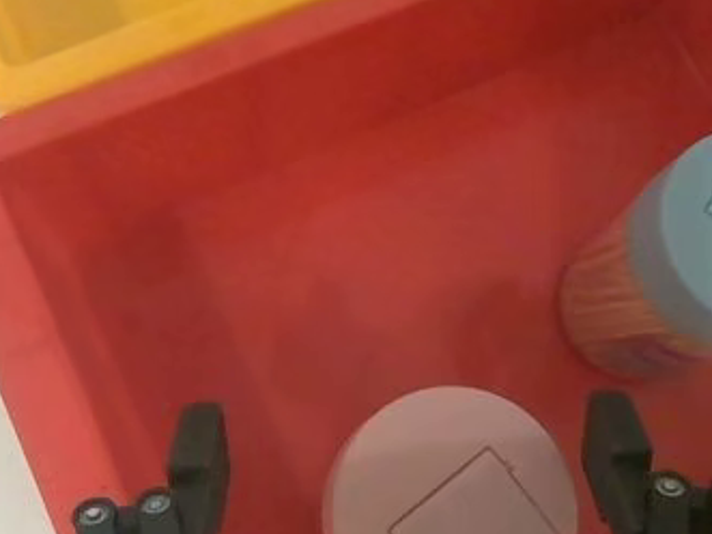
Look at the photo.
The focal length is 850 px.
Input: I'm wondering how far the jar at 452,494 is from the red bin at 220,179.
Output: Somewhere around 130mm.
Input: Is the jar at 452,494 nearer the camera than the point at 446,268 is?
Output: yes
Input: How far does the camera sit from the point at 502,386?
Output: I'd estimate 253mm.
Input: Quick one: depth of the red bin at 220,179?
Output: About 255mm from the camera.
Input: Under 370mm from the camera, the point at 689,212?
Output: yes
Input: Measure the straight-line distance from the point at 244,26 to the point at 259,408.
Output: Somewhere around 108mm.
